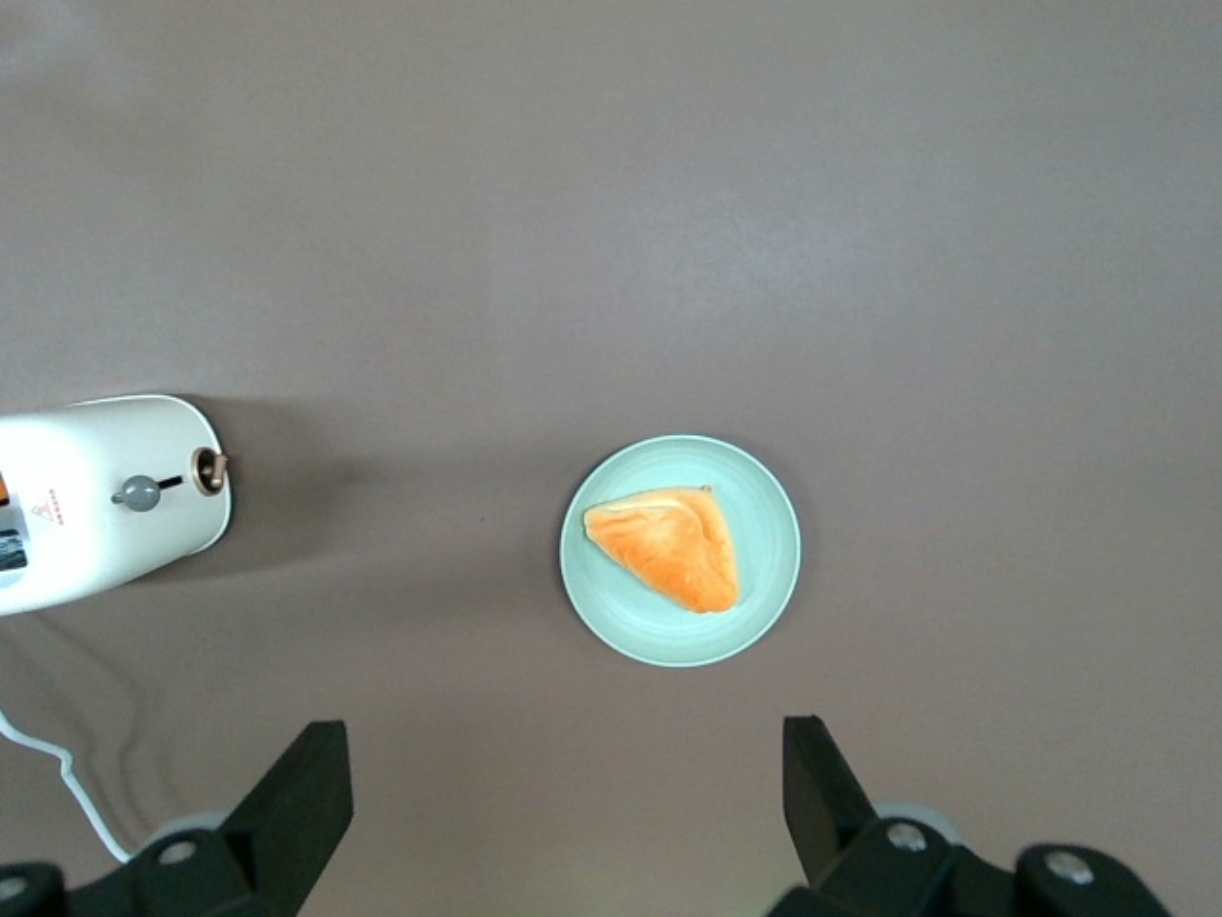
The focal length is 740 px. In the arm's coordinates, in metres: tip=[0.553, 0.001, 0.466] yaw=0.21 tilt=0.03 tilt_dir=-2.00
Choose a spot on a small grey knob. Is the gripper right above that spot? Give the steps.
Small grey knob: at (142, 491)
Where the gripper would land: (620, 438)
Gap right in the image ~ -0.312 m
Gap up in the image ~ -0.009 m
Image right, in the arm's axes = (cos(yaw), sin(yaw)) = (cos(0.21), sin(0.21)) = (0.978, 0.208)
Image up, in the arm's axes = (-sin(yaw), cos(yaw)) = (-0.208, 0.978)
Move = gap right * image right + gap up * image up = -0.312 * (0.978, 0.208) + (-0.009) * (-0.208, 0.978) = (-0.303, -0.074) m
Target = tip + move = (0.553, 0.001) + (-0.303, -0.074) = (0.250, -0.073) m
Length of the move = sqrt((-0.303)**2 + (-0.074)**2) = 0.312 m
Lined up (within 0.02 m)? 0.312 >= 0.02, so no
